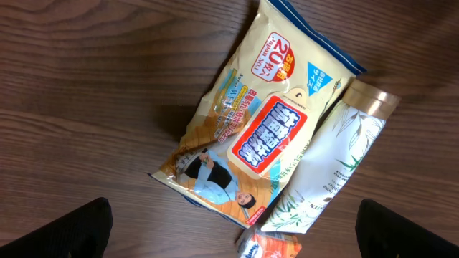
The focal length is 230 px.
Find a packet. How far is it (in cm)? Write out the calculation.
Pixel: (287, 74)
Endpoints: (202, 205), (314, 32)
Size in pixels = √((314 - 202)² + (205 - 32)²) = 206 px
Actual size ≈ 19.6 cm
Distance from the camera = focal length · actual size / size in pixels = 230 · 19.6 / 206 = 21.9 cm
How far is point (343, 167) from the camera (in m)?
0.245
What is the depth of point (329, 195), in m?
0.256
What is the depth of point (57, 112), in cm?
23.9
